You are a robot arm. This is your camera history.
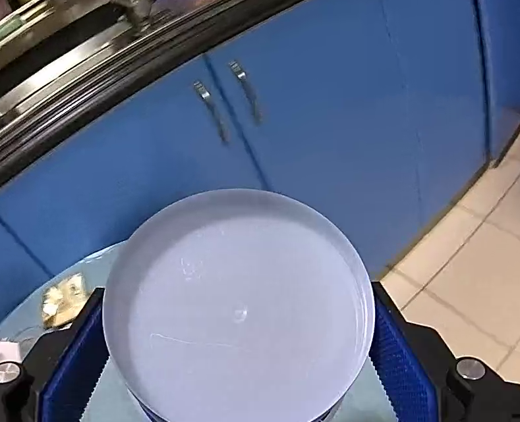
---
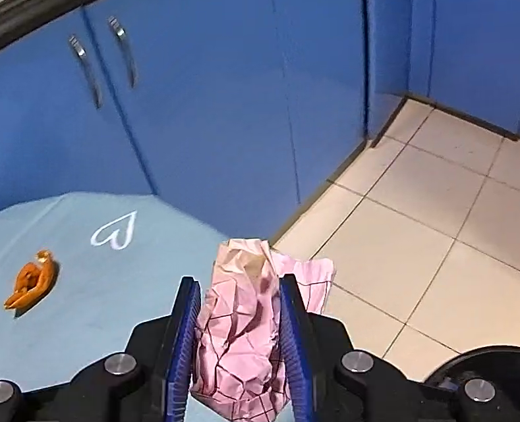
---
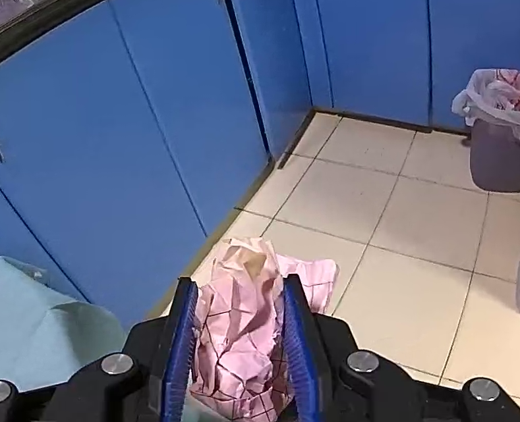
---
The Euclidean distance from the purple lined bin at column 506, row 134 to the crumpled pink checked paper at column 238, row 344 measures 1.08 m.
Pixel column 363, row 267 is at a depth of 1.02 m.
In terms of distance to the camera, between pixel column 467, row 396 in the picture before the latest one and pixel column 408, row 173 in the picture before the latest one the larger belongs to pixel column 408, row 173 in the picture before the latest one.
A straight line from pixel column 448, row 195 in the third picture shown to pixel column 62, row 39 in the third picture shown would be 1.08 m long.
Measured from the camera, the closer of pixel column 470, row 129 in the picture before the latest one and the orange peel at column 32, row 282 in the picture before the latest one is the orange peel at column 32, row 282 in the picture before the latest one.
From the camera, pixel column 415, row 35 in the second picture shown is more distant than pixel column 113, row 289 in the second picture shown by 0.94 m.
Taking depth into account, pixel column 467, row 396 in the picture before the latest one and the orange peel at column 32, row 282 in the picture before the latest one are 0.35 m apart.
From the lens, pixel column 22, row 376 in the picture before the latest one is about 0.26 m away.
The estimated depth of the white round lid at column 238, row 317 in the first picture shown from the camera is 0.10 m.
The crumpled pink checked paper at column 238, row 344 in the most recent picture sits 0.11 m from the camera.
